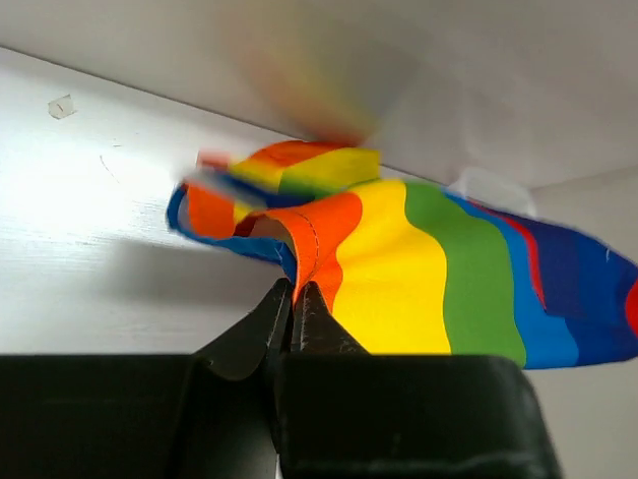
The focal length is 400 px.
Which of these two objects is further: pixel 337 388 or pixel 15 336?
pixel 15 336

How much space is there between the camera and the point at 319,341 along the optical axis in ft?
0.286

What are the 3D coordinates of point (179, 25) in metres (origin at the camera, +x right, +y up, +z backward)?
(-0.138, 0.210, -0.389)

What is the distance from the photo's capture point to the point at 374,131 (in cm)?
61.6

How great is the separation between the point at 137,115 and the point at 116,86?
0.135ft

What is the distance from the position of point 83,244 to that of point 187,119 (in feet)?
0.701

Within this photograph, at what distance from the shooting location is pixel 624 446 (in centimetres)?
71.3

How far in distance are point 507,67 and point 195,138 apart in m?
0.397

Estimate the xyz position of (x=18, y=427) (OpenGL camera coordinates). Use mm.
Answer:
(-23, -15, -30)

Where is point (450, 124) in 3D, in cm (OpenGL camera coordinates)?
(19.3, 16.8, -58.9)

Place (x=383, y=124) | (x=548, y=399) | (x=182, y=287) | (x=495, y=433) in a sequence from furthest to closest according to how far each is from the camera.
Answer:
(x=548, y=399)
(x=383, y=124)
(x=182, y=287)
(x=495, y=433)

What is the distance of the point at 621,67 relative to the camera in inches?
17.65

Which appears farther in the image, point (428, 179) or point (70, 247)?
point (428, 179)

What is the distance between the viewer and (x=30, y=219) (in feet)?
1.385

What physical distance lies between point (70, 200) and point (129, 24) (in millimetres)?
202

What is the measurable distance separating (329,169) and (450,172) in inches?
11.80

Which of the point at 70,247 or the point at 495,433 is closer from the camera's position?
the point at 495,433

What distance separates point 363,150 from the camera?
66.0 centimetres

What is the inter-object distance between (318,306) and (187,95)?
0.487m

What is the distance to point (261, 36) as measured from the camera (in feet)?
1.324

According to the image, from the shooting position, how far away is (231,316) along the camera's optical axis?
541 millimetres

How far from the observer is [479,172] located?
0.764m

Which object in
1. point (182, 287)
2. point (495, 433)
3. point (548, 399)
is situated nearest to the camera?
point (495, 433)
